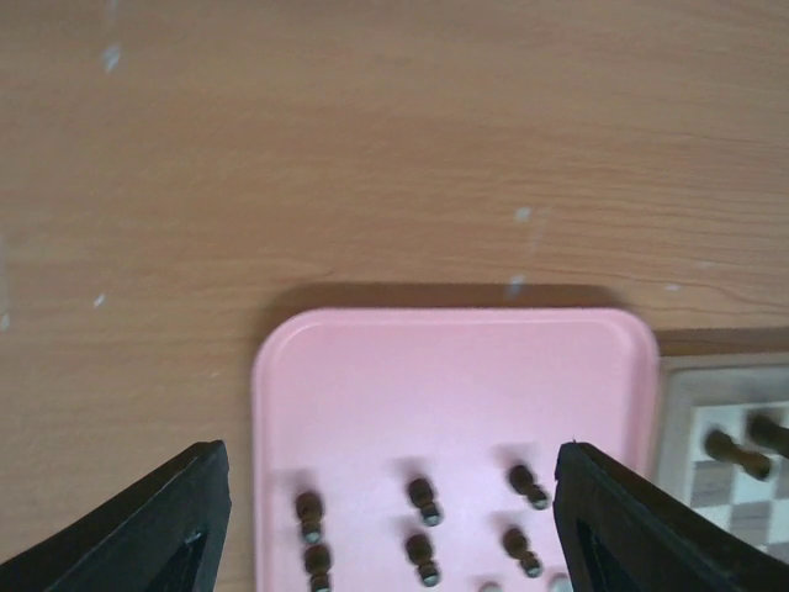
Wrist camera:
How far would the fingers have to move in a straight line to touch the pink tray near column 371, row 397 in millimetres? Around 158 mm.
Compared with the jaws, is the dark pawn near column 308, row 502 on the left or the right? Left.
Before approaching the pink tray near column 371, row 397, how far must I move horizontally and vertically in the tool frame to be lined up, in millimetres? Left by 11 mm, then down by 81 mm.
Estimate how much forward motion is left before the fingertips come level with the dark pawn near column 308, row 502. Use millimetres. Around 107 mm.
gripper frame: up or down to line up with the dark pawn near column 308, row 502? Down.
